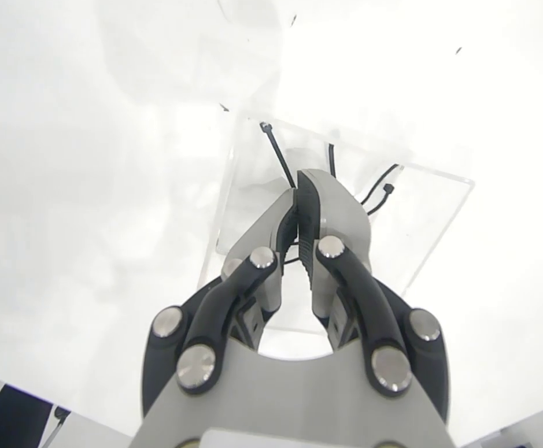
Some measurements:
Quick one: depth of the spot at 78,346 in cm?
19.9

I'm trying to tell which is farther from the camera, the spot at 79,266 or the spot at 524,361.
spot at 524,361

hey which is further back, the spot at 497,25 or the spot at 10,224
spot at 10,224

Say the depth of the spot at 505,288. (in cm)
18.7

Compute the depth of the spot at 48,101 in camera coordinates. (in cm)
11.3

